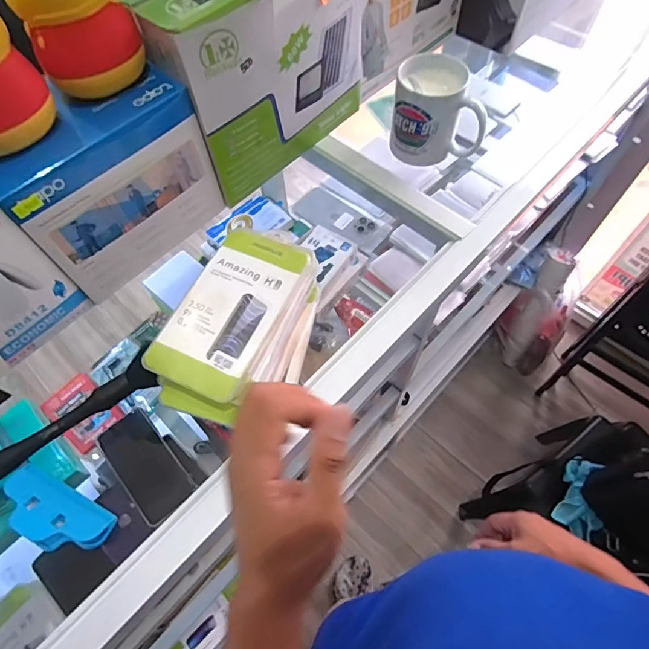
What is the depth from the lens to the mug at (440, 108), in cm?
52.3
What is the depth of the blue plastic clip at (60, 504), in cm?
36.4
